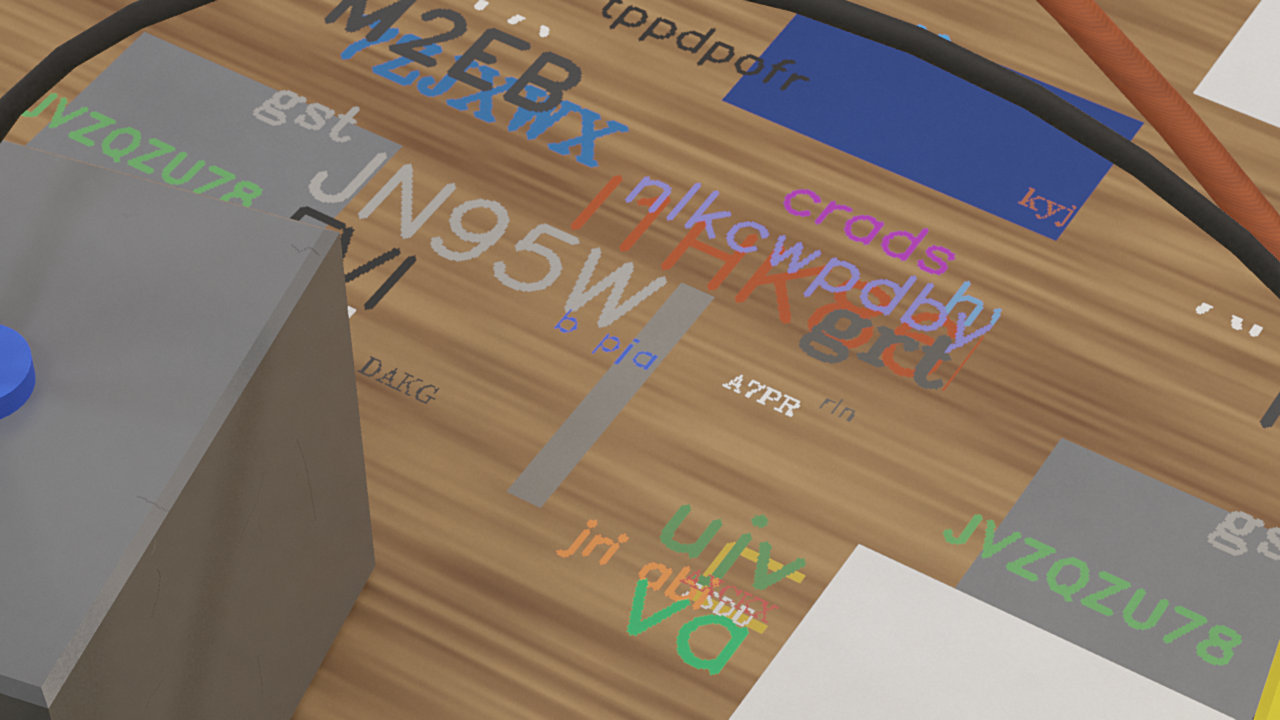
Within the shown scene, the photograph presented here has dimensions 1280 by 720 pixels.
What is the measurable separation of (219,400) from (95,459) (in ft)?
0.076

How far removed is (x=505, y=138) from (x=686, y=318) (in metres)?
0.066

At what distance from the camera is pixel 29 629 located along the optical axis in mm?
543

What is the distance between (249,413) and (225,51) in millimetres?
206

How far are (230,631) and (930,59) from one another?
9.50 inches

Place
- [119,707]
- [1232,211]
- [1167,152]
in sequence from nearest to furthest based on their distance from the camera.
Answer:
[1232,211]
[119,707]
[1167,152]

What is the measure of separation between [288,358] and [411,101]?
17.6 cm

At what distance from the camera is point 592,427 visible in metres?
0.698

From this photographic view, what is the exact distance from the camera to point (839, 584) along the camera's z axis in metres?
0.671

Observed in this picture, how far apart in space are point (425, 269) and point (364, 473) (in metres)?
0.087

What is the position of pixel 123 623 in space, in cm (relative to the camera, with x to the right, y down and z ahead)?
(-8.3, 4.2, 55.6)

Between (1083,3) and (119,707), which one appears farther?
(119,707)

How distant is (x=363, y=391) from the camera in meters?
0.705

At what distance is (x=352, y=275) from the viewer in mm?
727

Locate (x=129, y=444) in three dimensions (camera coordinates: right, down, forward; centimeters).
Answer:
(-8.4, 1.4, 56.9)

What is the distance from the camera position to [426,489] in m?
0.688

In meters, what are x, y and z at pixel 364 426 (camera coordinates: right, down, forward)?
(-0.056, 0.013, 0.699)

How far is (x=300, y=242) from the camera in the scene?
0.599m

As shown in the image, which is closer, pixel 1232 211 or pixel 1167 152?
pixel 1232 211

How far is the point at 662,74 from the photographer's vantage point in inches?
30.21

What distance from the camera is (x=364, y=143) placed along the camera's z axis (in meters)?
0.754

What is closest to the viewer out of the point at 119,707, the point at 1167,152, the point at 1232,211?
the point at 1232,211

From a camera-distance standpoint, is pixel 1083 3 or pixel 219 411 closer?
pixel 1083 3
